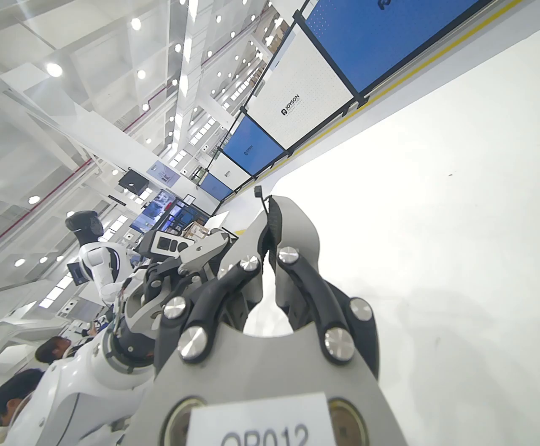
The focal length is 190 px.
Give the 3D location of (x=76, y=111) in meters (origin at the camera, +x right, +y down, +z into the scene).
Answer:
(-3.514, -1.640, 3.165)

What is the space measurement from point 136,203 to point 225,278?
5565mm

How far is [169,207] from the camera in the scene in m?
3.692

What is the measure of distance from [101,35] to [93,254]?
4.021m

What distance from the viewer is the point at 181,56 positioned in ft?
14.340

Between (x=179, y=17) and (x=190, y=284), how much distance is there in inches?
220.76

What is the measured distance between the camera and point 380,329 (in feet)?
0.605

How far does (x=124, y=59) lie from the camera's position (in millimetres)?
3554

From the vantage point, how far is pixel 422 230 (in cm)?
21.0

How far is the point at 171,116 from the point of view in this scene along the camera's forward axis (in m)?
5.247

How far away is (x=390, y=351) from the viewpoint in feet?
0.552

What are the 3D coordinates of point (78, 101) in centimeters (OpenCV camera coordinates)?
(-374.9, -196.4, 341.7)

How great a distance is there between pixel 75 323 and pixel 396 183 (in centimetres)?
599.4

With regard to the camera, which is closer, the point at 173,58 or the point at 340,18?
the point at 340,18

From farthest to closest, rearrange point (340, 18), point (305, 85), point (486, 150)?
point (305, 85) > point (340, 18) > point (486, 150)

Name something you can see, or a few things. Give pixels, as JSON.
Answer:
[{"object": "zip tie", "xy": [259, 193]}]

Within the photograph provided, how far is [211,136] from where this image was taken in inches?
220.67

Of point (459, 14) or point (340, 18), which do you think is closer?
point (459, 14)
